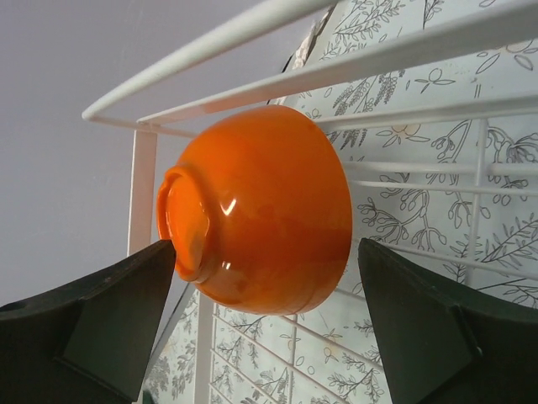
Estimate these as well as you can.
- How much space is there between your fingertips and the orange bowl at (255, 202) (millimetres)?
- 31 millimetres.
